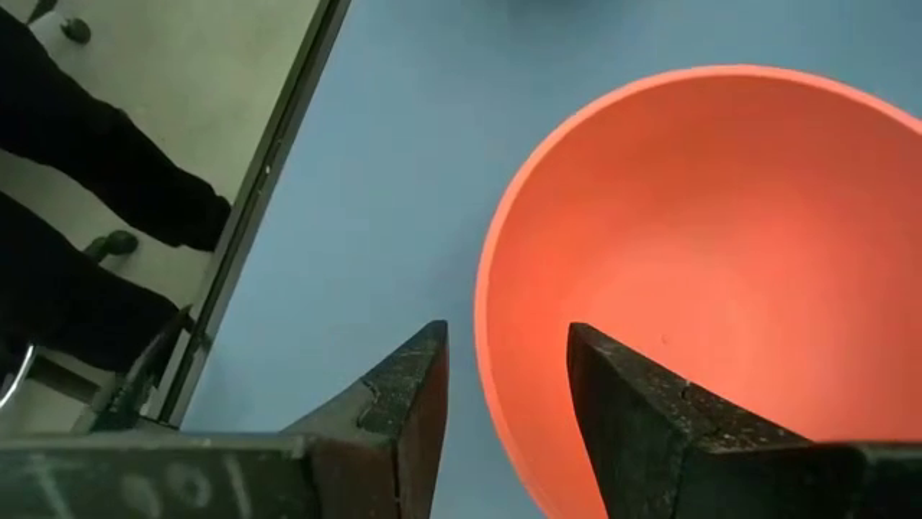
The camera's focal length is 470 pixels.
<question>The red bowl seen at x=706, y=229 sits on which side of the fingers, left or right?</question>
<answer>Should be right.</answer>
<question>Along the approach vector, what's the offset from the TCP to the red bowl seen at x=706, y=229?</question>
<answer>87 mm.</answer>
